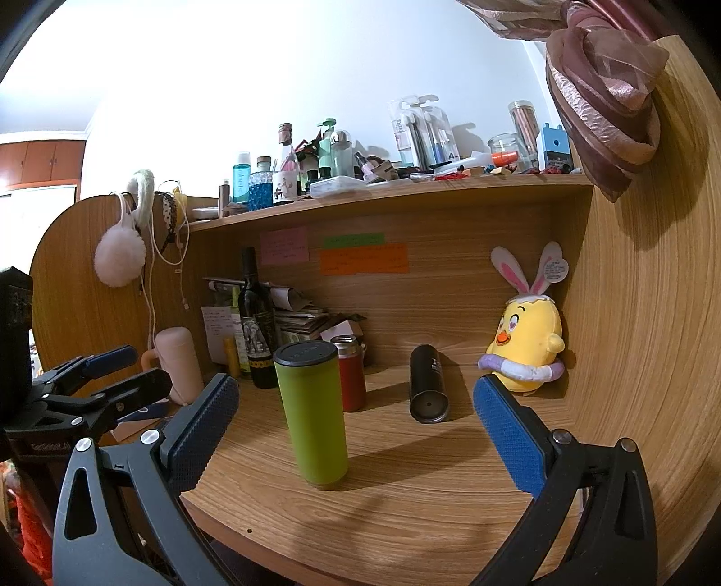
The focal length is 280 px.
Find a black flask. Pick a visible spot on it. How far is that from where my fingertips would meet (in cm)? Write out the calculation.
Where the fingertips would meet: pixel (357, 375), depth ≈ 12.9 cm
Black flask: pixel (427, 390), depth ≈ 39.7 cm
Forward = object depth − fingertip depth = 39.7 − 12.9 = 26.8 cm
Right of the fingertips ≈ 10.9 cm
Down from the fingertips ≈ 10.3 cm
Total distance = √(forward² + right² + down²) = √(26.8² + 10.9² + 10.3²) = 30.7 cm
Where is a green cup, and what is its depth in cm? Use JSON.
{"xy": [312, 413], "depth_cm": 25.5}
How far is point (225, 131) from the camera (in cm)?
70.3
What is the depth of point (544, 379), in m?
0.351
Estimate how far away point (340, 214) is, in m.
0.536
